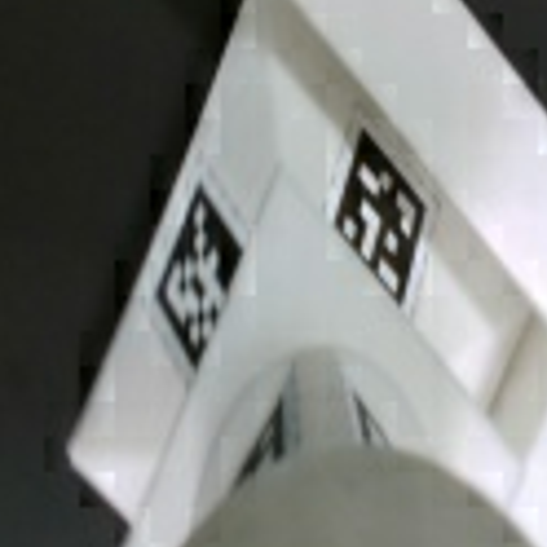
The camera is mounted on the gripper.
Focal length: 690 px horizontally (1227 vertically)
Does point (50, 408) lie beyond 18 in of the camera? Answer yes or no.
No
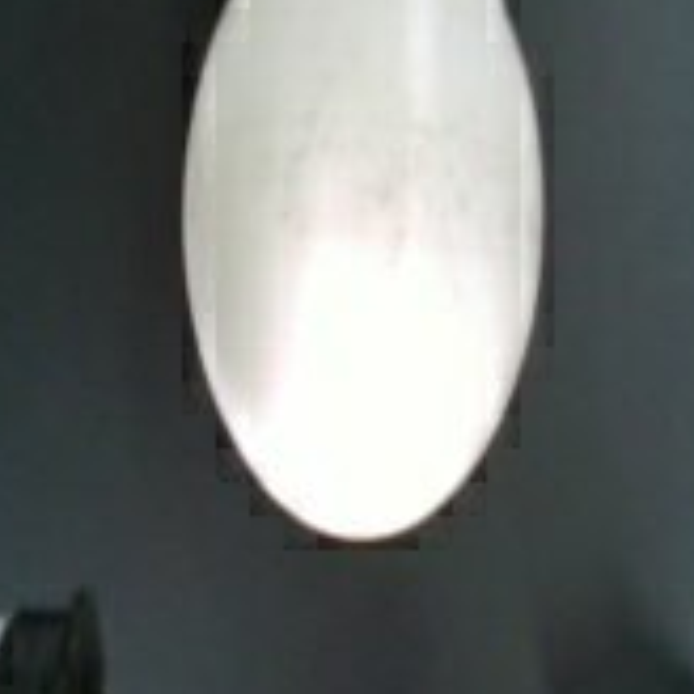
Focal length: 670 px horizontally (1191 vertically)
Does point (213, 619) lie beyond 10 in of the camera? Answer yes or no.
No
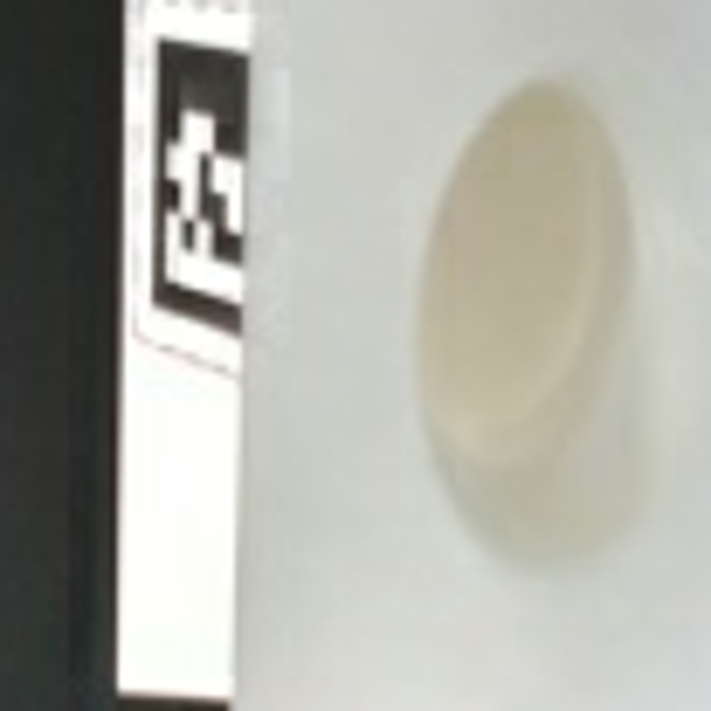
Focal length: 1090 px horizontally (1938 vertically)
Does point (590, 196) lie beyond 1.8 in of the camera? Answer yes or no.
Yes
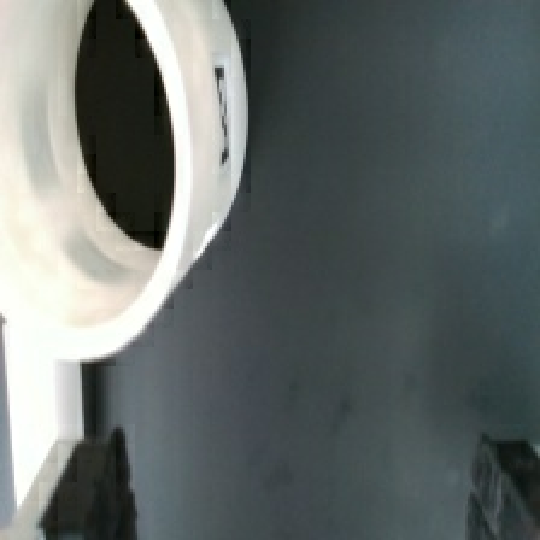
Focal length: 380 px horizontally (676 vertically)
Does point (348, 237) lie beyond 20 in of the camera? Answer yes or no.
No
